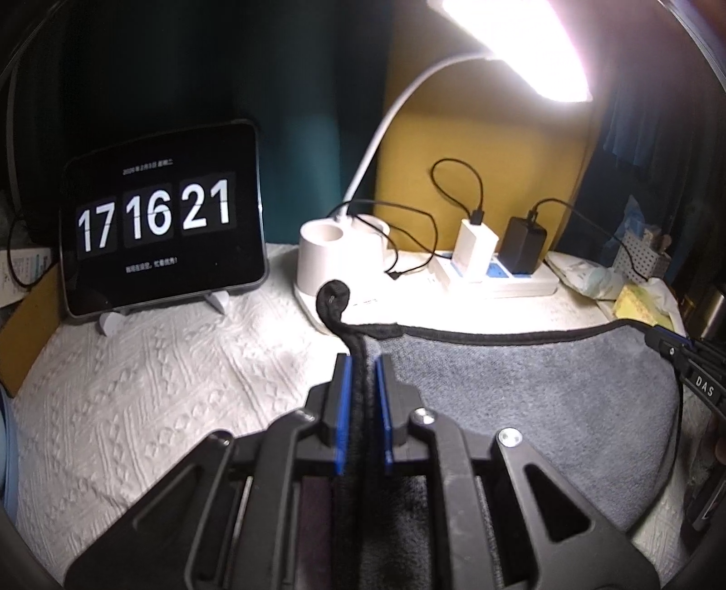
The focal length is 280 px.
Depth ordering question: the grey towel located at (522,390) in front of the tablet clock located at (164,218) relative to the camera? yes
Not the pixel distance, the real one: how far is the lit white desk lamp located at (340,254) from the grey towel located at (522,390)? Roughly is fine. 184 mm
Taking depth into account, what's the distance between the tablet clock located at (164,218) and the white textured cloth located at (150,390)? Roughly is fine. 165 mm
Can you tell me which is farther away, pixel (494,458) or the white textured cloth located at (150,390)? the white textured cloth located at (150,390)
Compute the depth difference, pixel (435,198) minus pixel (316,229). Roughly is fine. 59 mm
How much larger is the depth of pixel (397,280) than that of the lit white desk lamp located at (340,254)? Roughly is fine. 75 mm
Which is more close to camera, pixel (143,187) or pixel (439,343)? pixel (439,343)
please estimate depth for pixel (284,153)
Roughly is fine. 267 mm
